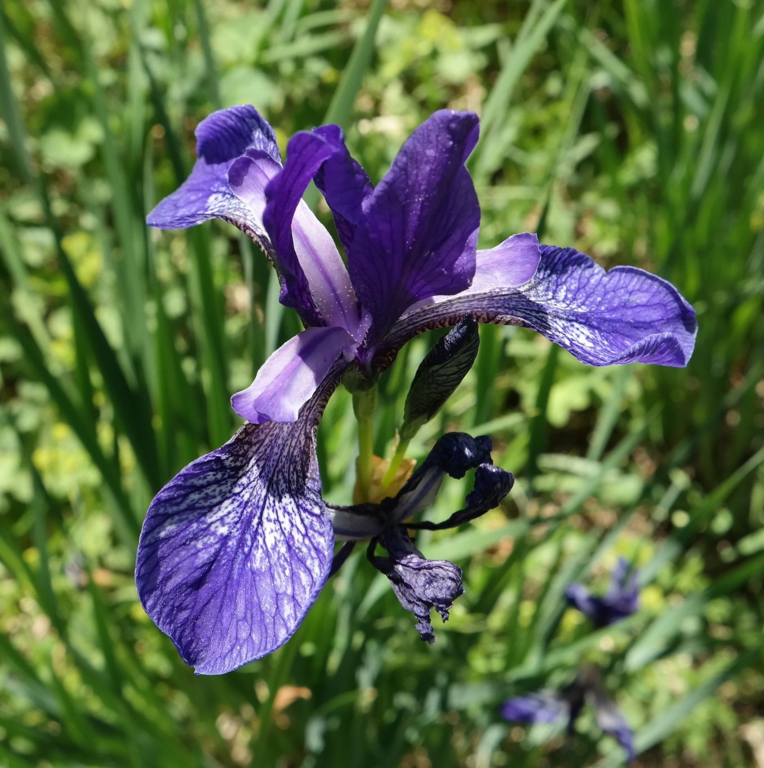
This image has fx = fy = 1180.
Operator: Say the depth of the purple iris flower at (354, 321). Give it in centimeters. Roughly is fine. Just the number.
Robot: 16
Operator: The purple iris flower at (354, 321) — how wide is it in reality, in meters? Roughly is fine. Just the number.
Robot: 0.07
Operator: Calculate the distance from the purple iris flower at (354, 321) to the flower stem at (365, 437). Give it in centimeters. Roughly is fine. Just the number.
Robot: 2
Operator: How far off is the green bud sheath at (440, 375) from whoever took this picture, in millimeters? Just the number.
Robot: 160
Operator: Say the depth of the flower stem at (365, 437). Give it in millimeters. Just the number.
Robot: 169
